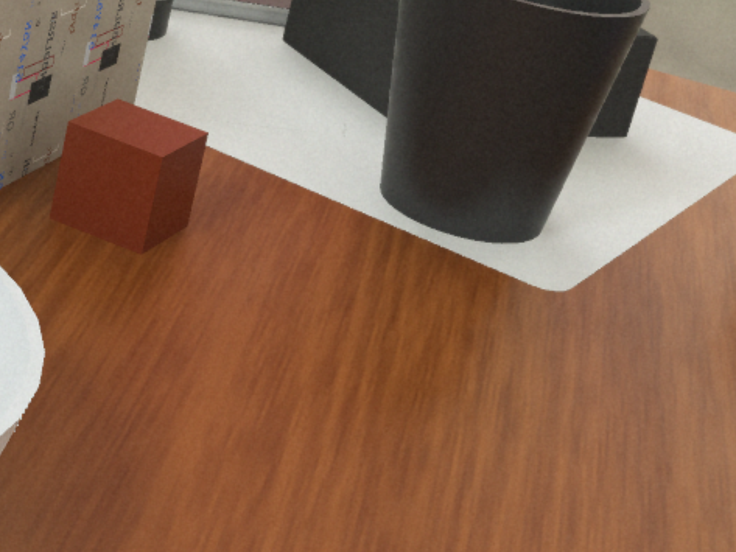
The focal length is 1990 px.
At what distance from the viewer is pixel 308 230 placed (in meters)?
0.662

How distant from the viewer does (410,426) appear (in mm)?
550

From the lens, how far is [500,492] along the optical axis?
52.8 centimetres

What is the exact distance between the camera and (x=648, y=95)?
908 mm

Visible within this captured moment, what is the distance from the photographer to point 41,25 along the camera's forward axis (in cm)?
61.5

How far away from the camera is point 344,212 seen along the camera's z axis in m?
0.685

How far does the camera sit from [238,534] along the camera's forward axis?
47.7 centimetres

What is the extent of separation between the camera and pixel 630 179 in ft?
2.599

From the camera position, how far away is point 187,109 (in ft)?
2.428
